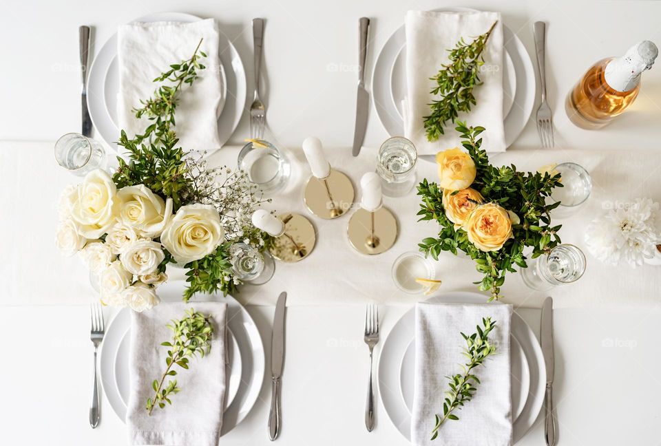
Range to pixel [522, 161]? Roughly is fine. Tell me briefly.
Close to 877 mm.
Tell me how far it is between the silver fork at [96, 341] and the cream rose bouquet at [160, 210]. Roughly is fine. Answer in a sentence.
They're about 384 mm apart.
depth check: the white dinner plate at [511, 85] vs the cream rose bouquet at [160, 210], which is farther
Answer in a sentence.
The white dinner plate is deeper.
Is the separation between the folded napkin at [431, 60] and the camera under 400 mm?
no
Say the depth of the silver knife at [277, 365]. Roughly is fine. Tell me briefly.
Roughly 864 mm from the viewpoint.
Guess how far the silver fork at [96, 341] is from the lens. Roughly is fine. Answer in a sentence.
It's 878 mm away.
At what distance from the camera does pixel [408, 369] appear? Roughly is fine. Answer in a sentence.
Pixel [408, 369] sits about 856 mm away.
